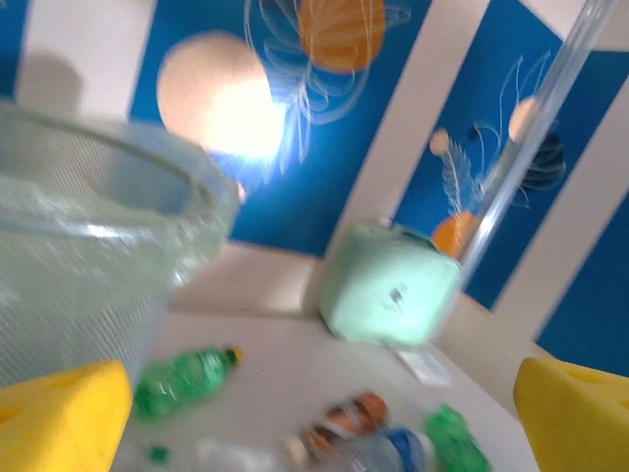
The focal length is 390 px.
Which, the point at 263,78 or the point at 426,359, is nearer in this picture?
the point at 263,78

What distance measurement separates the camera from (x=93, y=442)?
0.267 ft

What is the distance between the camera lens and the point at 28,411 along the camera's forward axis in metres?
0.07

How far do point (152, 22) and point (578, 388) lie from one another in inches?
23.42

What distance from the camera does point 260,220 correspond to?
700 mm

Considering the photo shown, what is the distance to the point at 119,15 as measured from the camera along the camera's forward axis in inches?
19.17

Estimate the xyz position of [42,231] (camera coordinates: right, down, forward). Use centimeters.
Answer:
(-12.5, -0.2, 17.5)

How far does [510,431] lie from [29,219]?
2.564ft

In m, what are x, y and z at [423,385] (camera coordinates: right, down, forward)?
(0.200, 0.278, 0.711)

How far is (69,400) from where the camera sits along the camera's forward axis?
74mm

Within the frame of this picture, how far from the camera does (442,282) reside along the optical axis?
0.80 meters

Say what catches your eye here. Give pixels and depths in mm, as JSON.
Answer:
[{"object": "bin", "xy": [80, 256], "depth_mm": 190}, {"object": "green bottle", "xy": [182, 379], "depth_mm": 439}]

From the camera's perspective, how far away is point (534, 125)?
2.887 ft

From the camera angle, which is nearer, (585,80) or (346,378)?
(346,378)

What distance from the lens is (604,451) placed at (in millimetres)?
66

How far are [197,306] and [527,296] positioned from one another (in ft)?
2.32

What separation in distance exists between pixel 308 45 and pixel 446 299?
1.861 ft

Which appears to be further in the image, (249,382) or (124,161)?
(249,382)
